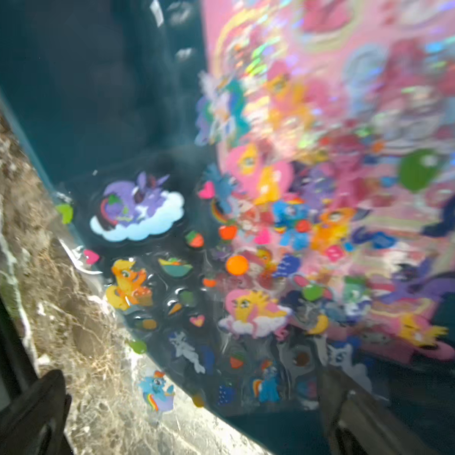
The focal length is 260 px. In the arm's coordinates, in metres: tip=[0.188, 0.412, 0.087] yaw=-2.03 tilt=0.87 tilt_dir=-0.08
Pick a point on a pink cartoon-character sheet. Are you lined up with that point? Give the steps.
Pink cartoon-character sheet: at (370, 109)
Where the gripper would land, going straight down: (239, 357)
Offset right in the image ≈ 0.067 m
Offset up in the image ≈ 0.078 m
Image right, in the arm's axes = (cos(yaw), sin(yaw)) = (cos(-2.03), sin(-2.03)) = (-0.443, -0.896)
Image up, in the arm's axes = (-sin(yaw), cos(yaw)) = (0.896, -0.443)
Move = offset right × image right + offset up × image up = 0.067 × (-0.443, -0.896) + 0.078 × (0.896, -0.443) = (0.040, -0.095) m
Target = tip + move = (0.188, 0.412) + (0.040, -0.095) = (0.228, 0.317) m
Length of the move = √(0.040² + (-0.095)²) = 0.103 m
Lined up (within 0.02 m)? 0.103 ≥ 0.02, so no
